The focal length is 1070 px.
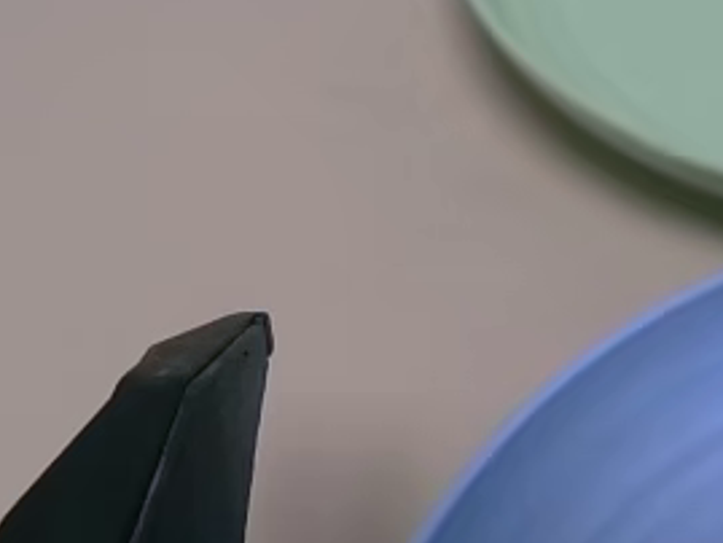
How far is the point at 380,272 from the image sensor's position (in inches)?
8.18

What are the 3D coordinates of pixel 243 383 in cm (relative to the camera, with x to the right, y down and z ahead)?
(-1.2, 1.2, 11.5)

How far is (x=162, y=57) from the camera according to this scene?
0.266 metres

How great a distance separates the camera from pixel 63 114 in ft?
0.858

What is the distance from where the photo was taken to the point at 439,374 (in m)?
0.190

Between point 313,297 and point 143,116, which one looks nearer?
point 313,297

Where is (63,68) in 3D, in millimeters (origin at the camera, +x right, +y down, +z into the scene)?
(-73, -50, 273)

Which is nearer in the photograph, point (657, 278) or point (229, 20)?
point (657, 278)

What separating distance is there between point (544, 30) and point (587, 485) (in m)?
0.116

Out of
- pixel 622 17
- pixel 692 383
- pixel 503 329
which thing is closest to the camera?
pixel 692 383

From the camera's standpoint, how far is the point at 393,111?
23.5 cm

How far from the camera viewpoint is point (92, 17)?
28.3cm

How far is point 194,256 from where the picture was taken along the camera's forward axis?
222mm

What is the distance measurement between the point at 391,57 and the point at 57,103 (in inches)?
3.21

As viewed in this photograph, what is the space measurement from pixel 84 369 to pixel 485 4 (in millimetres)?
110

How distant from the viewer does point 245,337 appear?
0.117 m

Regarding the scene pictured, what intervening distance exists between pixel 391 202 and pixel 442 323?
0.033m

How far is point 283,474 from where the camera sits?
186 mm

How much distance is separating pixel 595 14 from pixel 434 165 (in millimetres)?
53

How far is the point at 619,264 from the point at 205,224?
0.286ft

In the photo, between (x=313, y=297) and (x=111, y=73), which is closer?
(x=313, y=297)

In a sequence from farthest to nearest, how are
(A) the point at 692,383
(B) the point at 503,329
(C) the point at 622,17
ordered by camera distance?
1. (C) the point at 622,17
2. (B) the point at 503,329
3. (A) the point at 692,383

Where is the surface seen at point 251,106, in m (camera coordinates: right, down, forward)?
(-0.024, -0.038, 0.247)
